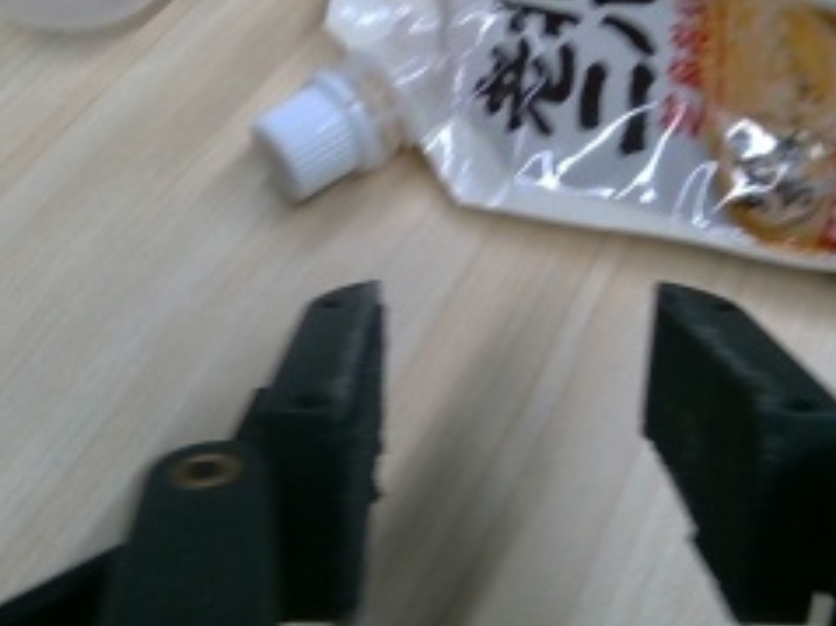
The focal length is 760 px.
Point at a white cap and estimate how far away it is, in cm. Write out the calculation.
Position in the image: (320, 138)
Edge pixels: (268, 155), (364, 112)
Size in the image = √((364 - 268)² + (155 - 112)²) = 105 px
Physical size ≈ 2.0 cm
Distance from the camera = focal length × physical size / size in the image = 760 × 2.0 / 105 = 14.5 cm
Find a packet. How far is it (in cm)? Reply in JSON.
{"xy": [638, 89], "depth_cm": 15.3}
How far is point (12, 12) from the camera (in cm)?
15.7
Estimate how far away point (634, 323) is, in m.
0.152
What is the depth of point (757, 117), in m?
0.154
